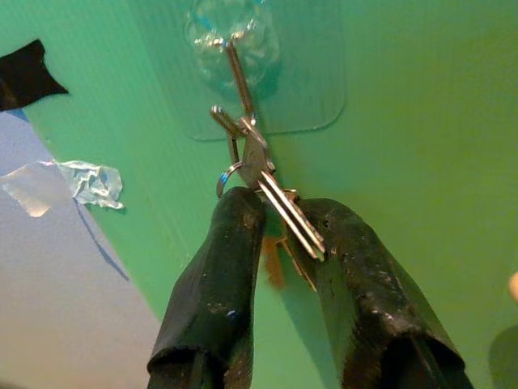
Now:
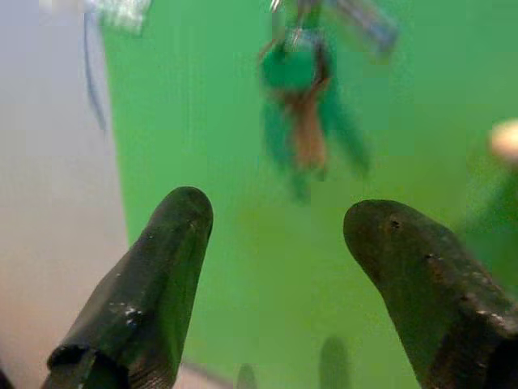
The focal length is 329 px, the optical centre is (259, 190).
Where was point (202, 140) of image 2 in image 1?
hidden
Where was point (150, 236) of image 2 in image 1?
on the gripper
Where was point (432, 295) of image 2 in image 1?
on the gripper
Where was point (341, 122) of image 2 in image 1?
hidden
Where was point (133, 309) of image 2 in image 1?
on the gripper
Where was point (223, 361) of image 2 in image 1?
out of view
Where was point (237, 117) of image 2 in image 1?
hidden
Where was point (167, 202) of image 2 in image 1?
on the gripper
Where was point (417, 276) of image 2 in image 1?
on the gripper
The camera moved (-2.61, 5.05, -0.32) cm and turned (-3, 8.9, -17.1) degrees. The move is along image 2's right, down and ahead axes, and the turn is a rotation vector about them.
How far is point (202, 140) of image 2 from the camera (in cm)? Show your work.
Same point in image 1: hidden, so can't triangulate
Depth by eye ~ 16.2 cm
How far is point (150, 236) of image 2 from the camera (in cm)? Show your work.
Same point in image 1: it moves with the camera, so can't triangulate
Depth by eye ~ 7.0 cm
